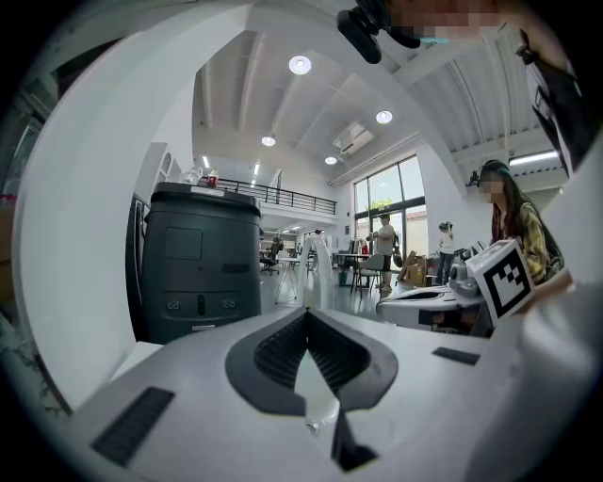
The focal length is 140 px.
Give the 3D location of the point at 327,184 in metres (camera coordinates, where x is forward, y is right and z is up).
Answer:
(6.569, 1.147, 2.677)

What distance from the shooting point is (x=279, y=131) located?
14.719 feet

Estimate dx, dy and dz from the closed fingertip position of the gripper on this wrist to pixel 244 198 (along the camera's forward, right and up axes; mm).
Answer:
(467, -264, 236)

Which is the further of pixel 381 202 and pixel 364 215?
pixel 364 215

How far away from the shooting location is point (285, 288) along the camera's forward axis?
2750 millimetres

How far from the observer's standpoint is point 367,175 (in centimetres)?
531.6

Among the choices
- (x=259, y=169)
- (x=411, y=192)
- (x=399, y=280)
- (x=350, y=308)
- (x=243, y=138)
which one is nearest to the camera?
(x=350, y=308)

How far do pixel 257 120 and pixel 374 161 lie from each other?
4536mm

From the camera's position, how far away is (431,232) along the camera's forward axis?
324.5cm

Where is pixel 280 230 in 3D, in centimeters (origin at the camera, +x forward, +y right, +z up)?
(612.5, -101.8, 43.6)

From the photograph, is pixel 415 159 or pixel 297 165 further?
pixel 297 165

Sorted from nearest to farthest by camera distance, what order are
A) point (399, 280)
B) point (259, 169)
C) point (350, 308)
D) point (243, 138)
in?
point (350, 308), point (399, 280), point (243, 138), point (259, 169)

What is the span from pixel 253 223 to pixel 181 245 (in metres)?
0.333

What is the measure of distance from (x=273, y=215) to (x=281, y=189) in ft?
3.673

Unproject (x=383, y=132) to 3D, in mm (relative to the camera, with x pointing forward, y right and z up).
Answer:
(3946, 2859, 3858)

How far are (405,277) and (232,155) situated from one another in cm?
706.2

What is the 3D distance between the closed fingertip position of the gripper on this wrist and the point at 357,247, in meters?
5.540

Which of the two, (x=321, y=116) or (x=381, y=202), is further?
(x=381, y=202)

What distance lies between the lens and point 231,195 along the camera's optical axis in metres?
0.523

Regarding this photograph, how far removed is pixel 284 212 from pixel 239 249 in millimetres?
5207

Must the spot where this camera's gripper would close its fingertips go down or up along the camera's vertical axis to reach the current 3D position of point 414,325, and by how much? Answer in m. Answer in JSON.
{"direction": "down", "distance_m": 0.045}

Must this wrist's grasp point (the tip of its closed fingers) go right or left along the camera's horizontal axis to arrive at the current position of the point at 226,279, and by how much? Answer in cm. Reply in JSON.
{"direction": "left", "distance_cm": 33.4}

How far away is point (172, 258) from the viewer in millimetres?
435

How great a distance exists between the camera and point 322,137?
4731 mm

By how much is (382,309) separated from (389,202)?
5772 millimetres

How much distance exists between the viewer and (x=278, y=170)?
565.9cm

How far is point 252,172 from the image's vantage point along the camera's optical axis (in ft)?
17.298
